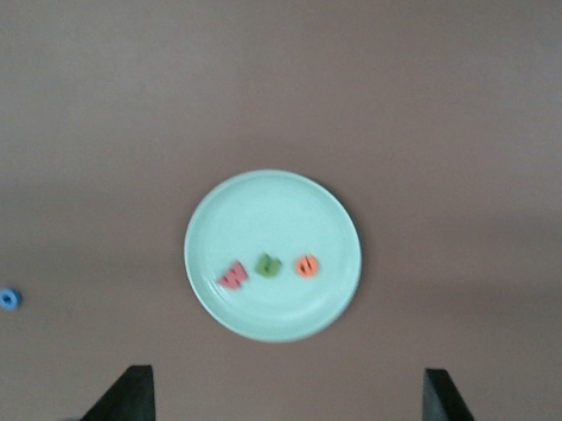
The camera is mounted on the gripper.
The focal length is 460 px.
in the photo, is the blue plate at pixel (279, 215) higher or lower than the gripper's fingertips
Higher.
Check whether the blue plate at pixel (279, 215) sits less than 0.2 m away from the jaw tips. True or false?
False.
